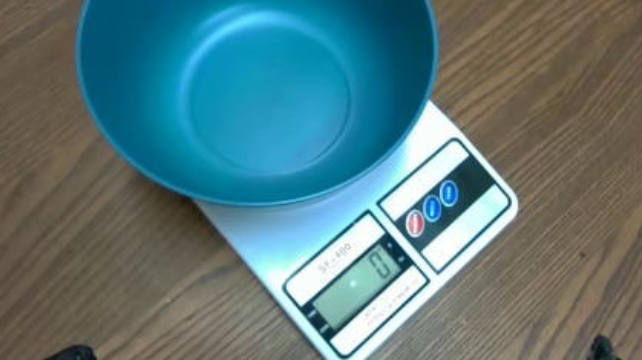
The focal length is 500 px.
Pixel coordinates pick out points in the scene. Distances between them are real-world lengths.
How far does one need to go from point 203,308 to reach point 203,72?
0.143 metres

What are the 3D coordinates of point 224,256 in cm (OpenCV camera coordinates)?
(-5.8, 4.7, 30.3)

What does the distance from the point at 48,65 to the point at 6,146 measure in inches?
2.42

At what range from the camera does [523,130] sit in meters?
0.333

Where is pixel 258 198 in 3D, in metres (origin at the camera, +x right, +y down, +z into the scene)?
(-0.032, 0.010, 0.256)

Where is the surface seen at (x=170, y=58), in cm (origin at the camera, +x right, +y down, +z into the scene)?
(-8.9, -7.2, 30.3)

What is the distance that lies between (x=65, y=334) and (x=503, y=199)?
0.270 m

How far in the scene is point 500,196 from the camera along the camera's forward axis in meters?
0.300

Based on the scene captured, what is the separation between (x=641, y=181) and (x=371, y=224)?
191 millimetres

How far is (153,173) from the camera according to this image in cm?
21.5

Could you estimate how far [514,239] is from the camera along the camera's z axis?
1.012 feet

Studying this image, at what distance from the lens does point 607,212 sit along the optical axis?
315 mm

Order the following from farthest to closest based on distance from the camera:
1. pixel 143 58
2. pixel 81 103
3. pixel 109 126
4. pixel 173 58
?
pixel 81 103 → pixel 173 58 → pixel 143 58 → pixel 109 126

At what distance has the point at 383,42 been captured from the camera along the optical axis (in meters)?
0.292

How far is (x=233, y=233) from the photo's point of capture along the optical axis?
292 mm

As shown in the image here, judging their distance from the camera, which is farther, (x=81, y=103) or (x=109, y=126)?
(x=81, y=103)

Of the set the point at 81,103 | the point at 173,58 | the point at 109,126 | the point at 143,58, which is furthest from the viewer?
the point at 81,103

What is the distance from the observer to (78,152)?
0.325 meters

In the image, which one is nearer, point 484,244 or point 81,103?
point 484,244

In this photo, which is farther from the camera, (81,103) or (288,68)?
(81,103)

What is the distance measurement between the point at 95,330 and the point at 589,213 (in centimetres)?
31.3

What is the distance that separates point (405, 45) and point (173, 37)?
0.136 metres

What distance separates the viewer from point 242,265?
11.88 inches
